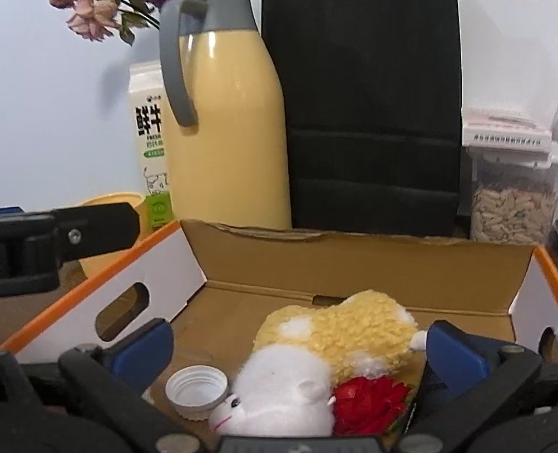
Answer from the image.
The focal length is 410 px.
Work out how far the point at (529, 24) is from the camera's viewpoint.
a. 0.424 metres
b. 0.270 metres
a.
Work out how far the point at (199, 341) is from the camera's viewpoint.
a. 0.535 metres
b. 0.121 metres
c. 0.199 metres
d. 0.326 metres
d.
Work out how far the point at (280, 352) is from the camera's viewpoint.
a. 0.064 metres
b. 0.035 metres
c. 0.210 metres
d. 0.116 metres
c.
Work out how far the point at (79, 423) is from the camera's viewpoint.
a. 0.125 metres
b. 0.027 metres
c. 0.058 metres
c.
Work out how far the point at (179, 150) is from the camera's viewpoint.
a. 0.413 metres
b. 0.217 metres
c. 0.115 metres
a.
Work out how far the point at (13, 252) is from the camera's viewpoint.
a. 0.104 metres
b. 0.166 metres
a.
